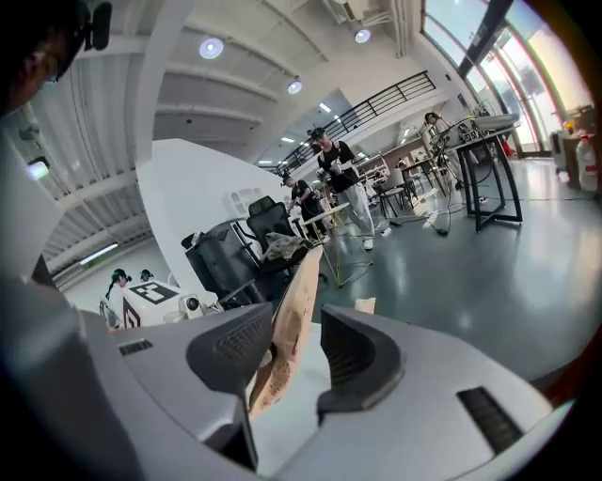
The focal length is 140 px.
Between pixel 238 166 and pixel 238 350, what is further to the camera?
pixel 238 166

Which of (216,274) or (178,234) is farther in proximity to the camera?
(178,234)

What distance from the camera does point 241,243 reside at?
1547 millimetres

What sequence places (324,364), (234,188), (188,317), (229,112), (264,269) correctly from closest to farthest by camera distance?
1. (188,317)
2. (324,364)
3. (264,269)
4. (234,188)
5. (229,112)

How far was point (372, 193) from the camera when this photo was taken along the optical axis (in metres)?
3.930

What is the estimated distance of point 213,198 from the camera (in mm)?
2668

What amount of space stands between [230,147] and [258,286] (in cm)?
778.9

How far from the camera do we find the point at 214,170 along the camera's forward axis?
2.829m

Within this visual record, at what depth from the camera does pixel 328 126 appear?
16.480 ft

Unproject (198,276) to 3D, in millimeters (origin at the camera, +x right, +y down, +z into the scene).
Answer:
(-1230, 492, 1507)

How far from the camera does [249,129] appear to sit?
596.9cm

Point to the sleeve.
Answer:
(288,329)

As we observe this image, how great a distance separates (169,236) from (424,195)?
4.376 meters

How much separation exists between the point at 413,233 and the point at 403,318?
117.0 cm

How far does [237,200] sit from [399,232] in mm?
3004

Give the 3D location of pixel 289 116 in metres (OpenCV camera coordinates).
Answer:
(-0.442, -5.505, 5.311)

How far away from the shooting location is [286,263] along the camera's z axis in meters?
1.265

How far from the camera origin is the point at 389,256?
1.260 m
